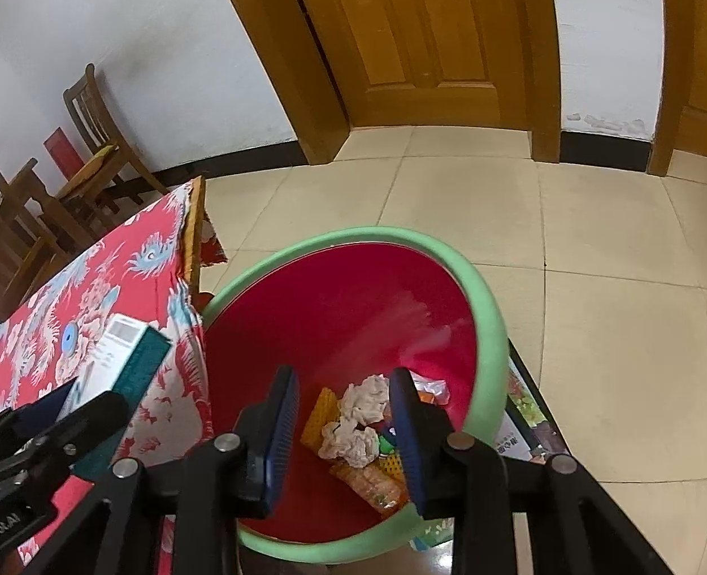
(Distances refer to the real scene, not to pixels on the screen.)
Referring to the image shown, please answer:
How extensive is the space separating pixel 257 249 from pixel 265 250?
38 millimetres

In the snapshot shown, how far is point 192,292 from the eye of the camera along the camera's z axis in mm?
263

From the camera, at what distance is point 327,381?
0.403m

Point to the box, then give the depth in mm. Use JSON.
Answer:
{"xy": [122, 360], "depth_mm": 139}

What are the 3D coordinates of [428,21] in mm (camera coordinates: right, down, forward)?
(272, -936, 943)

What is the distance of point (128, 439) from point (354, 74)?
144.8 centimetres

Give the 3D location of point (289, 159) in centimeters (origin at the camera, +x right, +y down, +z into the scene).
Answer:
(-27.7, -55.4, 142.0)

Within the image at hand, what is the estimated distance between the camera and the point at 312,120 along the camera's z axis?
122.4 centimetres

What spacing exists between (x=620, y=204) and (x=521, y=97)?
53.4 centimetres

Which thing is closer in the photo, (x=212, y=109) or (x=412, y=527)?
(x=412, y=527)

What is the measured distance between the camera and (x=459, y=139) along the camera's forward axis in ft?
3.958

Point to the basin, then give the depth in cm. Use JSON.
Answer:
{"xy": [489, 320], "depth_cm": 17.0}

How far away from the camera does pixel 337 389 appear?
0.412 metres

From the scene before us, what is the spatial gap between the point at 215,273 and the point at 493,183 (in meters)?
0.994

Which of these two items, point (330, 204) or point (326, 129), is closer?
point (330, 204)

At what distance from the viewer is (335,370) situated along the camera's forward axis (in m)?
0.400

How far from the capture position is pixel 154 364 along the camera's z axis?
0.490 feet

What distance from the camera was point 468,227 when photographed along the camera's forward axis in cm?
94.7

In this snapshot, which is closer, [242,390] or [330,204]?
[242,390]

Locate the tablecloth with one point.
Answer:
[37,332]
